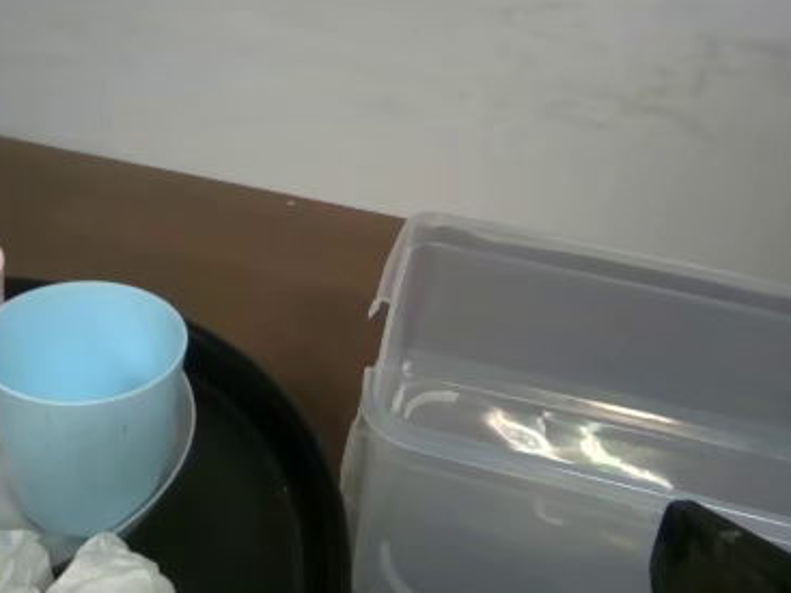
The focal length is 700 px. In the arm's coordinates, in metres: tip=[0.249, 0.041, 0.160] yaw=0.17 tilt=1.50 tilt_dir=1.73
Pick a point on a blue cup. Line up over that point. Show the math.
Blue cup: pixel (85, 341)
Where the gripper would land: below the image
Offset right in the image ≈ -0.083 m
Offset up in the image ≈ 0.168 m
Image right, in the arm's axes = (cos(yaw), sin(yaw)) = (cos(0.17), sin(0.17)) = (0.986, 0.169)
Image up, in the arm's axes = (-sin(yaw), cos(yaw)) = (-0.169, 0.986)
Move = offset right · image right + offset up · image up = -0.083 · (0.986, 0.169) + 0.168 · (-0.169, 0.986) = (-0.110, 0.152) m
New position = tip + move = (0.249, 0.041) + (-0.110, 0.152) = (0.139, 0.193) m
Length of the move = √((-0.110)² + 0.152²) = 0.188 m
Lined up before the move (within 0.02 m)? 0.188 ≥ 0.02, so no
